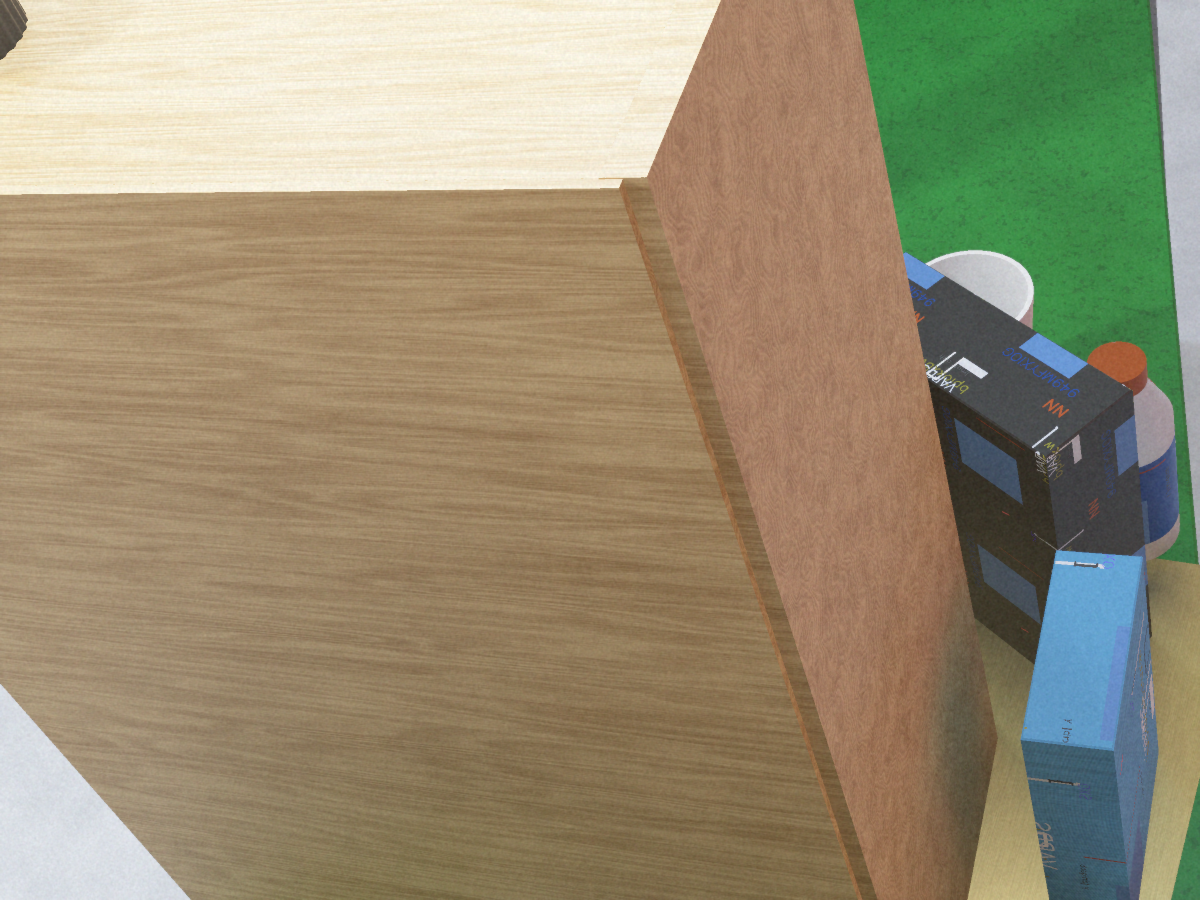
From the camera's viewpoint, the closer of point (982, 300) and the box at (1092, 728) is the box at (1092, 728).
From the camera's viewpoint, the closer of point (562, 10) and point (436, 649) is point (562, 10).
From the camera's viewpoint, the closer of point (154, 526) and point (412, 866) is point (154, 526).
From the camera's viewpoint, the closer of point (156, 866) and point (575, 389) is point (575, 389).
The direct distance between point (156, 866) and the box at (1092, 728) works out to 52.0 in.
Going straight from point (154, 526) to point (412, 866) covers 9.8 in.
